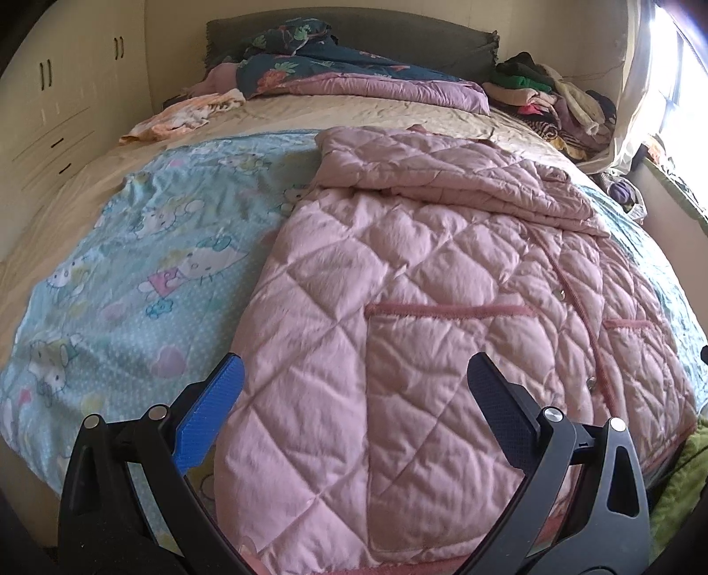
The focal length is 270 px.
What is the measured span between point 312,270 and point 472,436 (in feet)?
0.526

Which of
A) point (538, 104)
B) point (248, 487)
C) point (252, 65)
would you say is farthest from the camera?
point (538, 104)

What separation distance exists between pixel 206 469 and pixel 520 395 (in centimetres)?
17.8

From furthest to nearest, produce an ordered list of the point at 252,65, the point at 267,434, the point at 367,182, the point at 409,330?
1. the point at 252,65
2. the point at 367,182
3. the point at 409,330
4. the point at 267,434

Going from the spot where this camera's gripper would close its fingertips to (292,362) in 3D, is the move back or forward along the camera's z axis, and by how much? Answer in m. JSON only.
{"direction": "forward", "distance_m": 0.022}

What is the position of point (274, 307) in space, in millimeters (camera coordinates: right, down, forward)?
(-55, 18, 183)

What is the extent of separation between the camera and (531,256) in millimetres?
246

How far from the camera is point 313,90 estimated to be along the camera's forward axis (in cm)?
95.8

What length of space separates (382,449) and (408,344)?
6.6 cm

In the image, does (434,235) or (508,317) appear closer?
(508,317)

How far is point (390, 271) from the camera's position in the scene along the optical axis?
0.701 feet

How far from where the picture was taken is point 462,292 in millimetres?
198

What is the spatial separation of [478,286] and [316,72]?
3.902ft

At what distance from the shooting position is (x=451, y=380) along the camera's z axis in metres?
0.148

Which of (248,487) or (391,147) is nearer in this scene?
(248,487)

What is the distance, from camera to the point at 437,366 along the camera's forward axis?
15.4cm

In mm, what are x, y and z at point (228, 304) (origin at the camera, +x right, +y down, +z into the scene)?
(-105, 20, 213)

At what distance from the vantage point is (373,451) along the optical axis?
12.5 cm

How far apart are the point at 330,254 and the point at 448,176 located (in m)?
0.176

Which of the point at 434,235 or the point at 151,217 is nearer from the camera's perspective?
the point at 434,235

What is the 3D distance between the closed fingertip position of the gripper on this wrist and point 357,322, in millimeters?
47

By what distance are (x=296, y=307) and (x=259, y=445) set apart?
0.311ft

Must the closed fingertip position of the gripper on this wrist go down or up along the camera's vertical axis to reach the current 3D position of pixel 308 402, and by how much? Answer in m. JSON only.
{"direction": "down", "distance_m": 0.031}

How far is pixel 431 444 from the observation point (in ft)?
0.409

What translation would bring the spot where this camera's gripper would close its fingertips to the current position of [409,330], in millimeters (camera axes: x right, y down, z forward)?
(36, -3, 40)

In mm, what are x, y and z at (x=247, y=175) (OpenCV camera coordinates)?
(-168, -169, 387)

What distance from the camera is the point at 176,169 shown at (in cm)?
41.2
